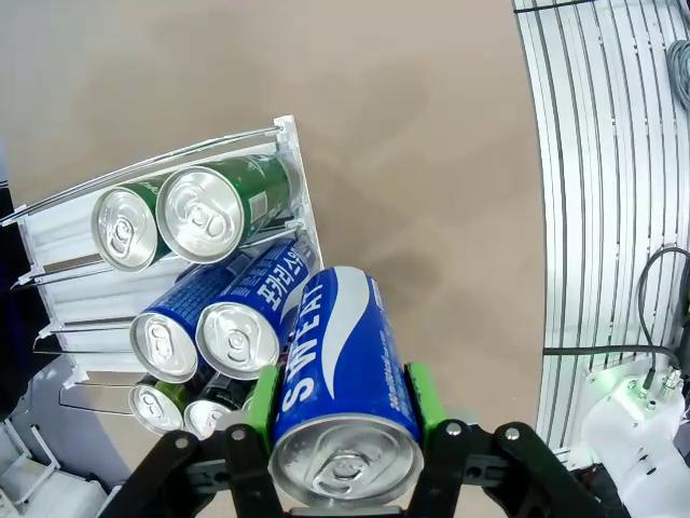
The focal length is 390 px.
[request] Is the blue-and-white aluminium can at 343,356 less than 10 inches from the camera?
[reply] Yes
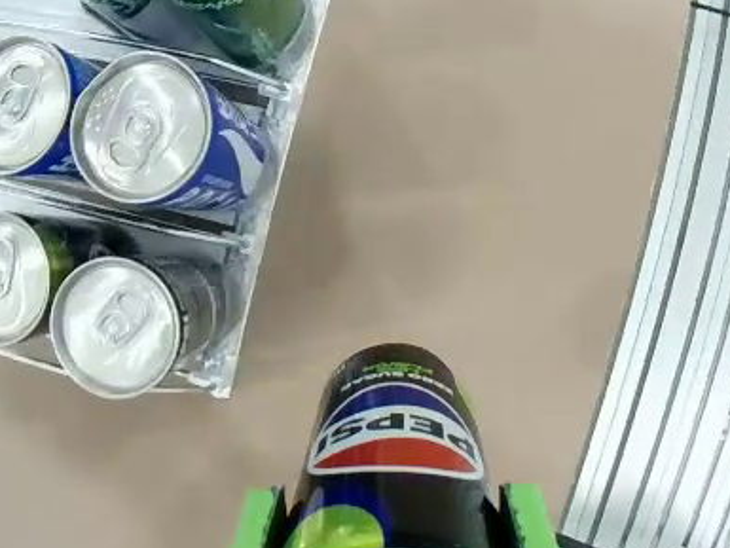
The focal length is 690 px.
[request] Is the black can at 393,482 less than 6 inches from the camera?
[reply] Yes
